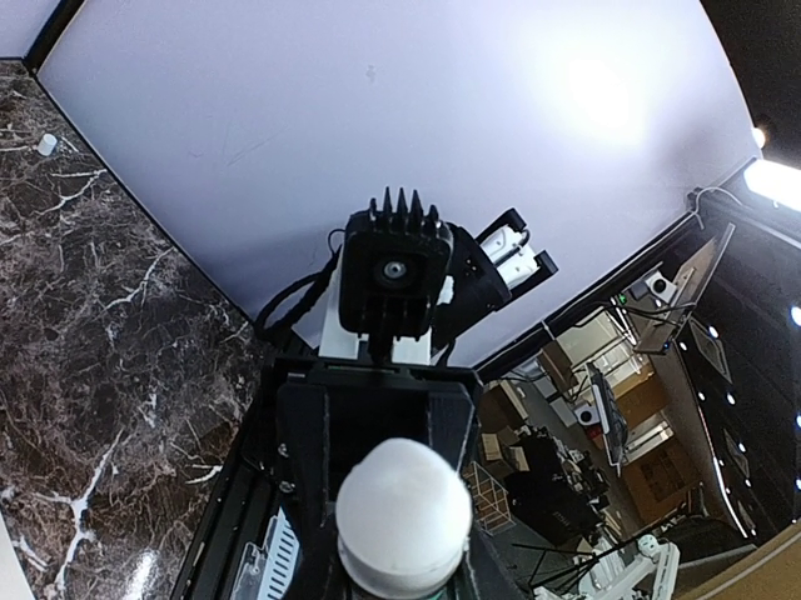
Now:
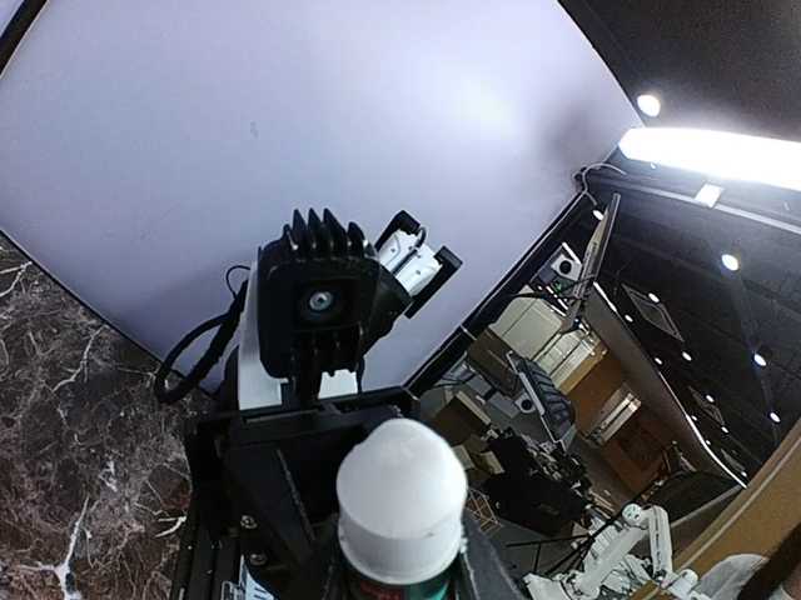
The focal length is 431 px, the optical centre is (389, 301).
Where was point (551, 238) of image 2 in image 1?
[652, 252]
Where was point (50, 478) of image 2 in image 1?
[85, 402]
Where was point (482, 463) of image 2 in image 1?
[510, 456]
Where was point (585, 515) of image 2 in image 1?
[593, 533]
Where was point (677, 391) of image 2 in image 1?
[712, 432]
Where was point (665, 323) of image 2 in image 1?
[718, 360]
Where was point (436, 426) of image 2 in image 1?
[473, 410]
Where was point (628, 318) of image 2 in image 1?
[683, 346]
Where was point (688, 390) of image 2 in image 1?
[723, 434]
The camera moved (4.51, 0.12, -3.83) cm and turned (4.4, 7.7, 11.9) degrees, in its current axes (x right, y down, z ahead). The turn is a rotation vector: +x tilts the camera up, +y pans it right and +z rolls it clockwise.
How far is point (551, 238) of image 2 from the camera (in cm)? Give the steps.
Match in image 1: (652, 252)
Lens distortion: too large to triangulate
Depth by eye ≈ 75.0 cm
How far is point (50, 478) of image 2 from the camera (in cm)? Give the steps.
Match in image 1: (85, 402)
Lens distortion: too large to triangulate
Depth by eye ≈ 32.7 cm
